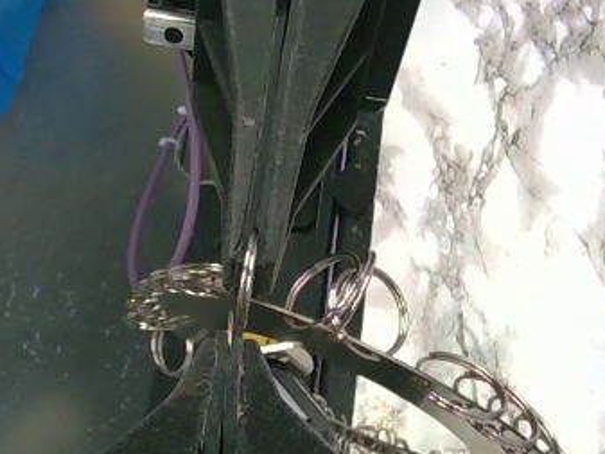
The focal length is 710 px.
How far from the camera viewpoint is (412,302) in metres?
0.491

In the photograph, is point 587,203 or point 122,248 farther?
point 122,248

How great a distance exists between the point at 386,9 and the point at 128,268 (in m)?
0.424

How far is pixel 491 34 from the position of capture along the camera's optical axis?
0.586 m

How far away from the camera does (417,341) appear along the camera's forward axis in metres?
0.475

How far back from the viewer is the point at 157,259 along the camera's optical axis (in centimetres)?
57.4

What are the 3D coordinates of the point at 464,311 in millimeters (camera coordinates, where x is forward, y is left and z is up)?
(475, -107, -57)

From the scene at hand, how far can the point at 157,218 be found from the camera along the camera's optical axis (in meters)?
0.597

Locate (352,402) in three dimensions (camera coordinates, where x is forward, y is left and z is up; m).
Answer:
(0.467, -0.033, -0.117)

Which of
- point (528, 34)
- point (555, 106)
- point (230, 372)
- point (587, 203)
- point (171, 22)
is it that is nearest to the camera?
point (230, 372)

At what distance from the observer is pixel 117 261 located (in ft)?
1.929

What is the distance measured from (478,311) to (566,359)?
6.2 cm

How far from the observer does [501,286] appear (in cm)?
47.6

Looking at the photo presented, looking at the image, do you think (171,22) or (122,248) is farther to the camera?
(122,248)

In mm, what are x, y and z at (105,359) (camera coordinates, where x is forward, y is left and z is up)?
(543, 155, -105)

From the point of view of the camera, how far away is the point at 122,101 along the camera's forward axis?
687mm

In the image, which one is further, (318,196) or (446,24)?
(446,24)

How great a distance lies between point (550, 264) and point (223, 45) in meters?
0.346

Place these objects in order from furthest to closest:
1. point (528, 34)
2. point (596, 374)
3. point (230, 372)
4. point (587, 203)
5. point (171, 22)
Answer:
point (528, 34) > point (587, 203) > point (596, 374) > point (171, 22) > point (230, 372)

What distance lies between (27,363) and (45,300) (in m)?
0.057

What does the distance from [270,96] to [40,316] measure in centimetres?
48.6

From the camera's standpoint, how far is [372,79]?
214 millimetres

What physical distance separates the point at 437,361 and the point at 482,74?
241 millimetres
